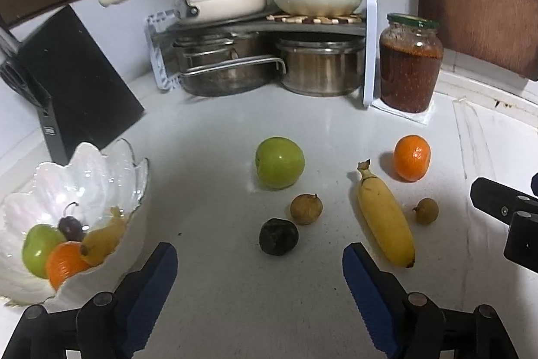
Please work out how wide the green apple at (x=280, y=162) is. Tell me briefly.
4.6 cm wide.

What depth would a depth sensor at the camera report for the black knife block? Answer in a sentence.
I'd say 32.4 cm.

Which sits in front relative to the camera, the banana at (x=386, y=221) or the white shell-shaped bowl? Answer in a sentence.
The closer one is the banana.

